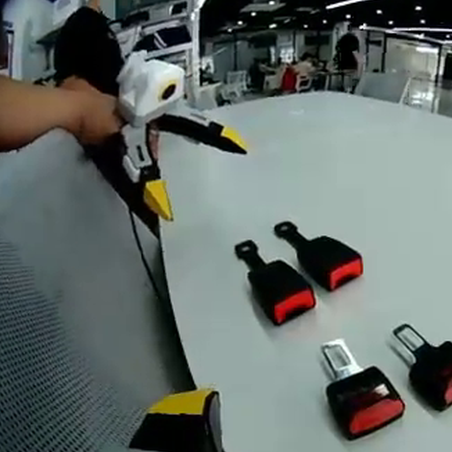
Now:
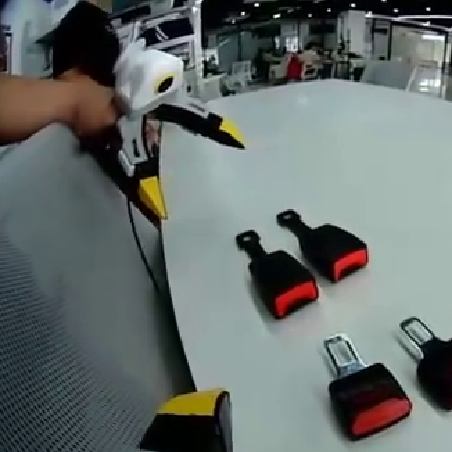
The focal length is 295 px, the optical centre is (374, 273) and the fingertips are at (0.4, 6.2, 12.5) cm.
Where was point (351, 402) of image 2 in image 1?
[348, 404]
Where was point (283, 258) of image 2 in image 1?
[281, 268]
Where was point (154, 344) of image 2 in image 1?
[154, 348]
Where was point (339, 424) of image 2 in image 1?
[336, 425]
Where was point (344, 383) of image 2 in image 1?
[341, 385]
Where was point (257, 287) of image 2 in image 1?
[256, 295]
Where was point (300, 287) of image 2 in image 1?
[297, 296]
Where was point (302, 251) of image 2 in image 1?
[300, 261]
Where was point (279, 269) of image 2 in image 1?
[277, 278]
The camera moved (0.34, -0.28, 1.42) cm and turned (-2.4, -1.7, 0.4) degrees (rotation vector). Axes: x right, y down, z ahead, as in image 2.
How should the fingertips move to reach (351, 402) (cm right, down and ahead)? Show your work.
Match in image 1: (348, 404)
Lens distortion: too large to triangulate
Estimated depth ≈ 19.2 cm
Right of the camera ≈ -1.6 cm
Down from the camera ≈ 9.1 cm
From the fingertips = (right, down, depth) - fingertips = (-1.6, 9.1, 19.2) - (0.4, 6.2, 12.5) = (-2.0, 2.9, 6.7) cm
Between the fingers? no
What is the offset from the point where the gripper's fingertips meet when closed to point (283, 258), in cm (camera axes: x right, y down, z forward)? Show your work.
Match in image 1: (281, 268)
Lens distortion: small
With the camera's turn undone = (281, 268) rotated by (2.4, 1.7, -0.4) degrees = (290, 256)
Parallax in x = 290 - 283 = 7 px, too small to triangulate
Estimated depth ≈ 29.3 cm
Right of the camera ≈ -9.3 cm
Down from the camera ≈ -1.5 cm
From the fingertips = (right, down, depth) - fingertips = (-9.3, -1.5, 29.3) - (0.4, 6.2, 12.5) = (-9.7, -7.7, 16.8) cm
Between the fingers? no
